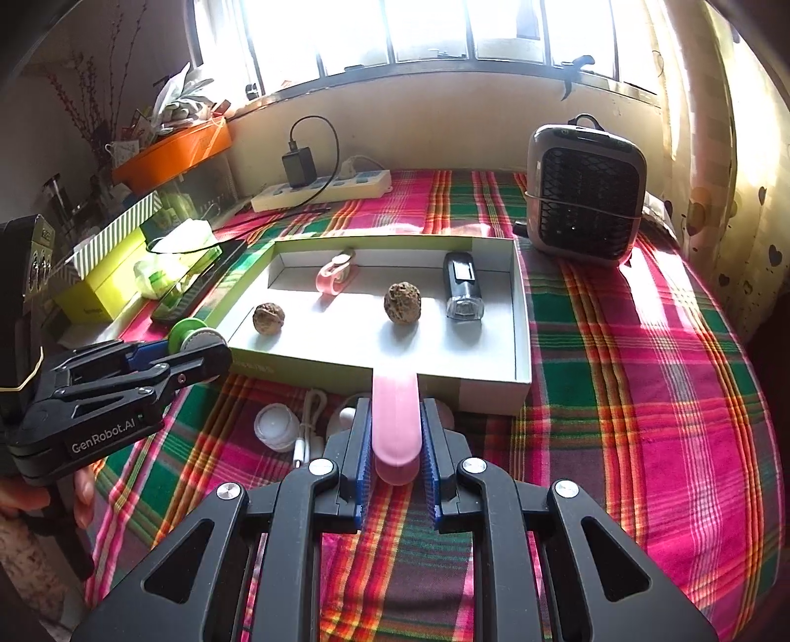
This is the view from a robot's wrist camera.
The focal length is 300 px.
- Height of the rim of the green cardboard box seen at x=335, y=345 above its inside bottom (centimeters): 3
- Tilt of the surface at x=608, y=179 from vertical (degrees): 7
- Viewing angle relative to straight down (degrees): 47
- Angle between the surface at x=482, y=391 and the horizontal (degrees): 89
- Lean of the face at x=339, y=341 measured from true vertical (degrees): 90
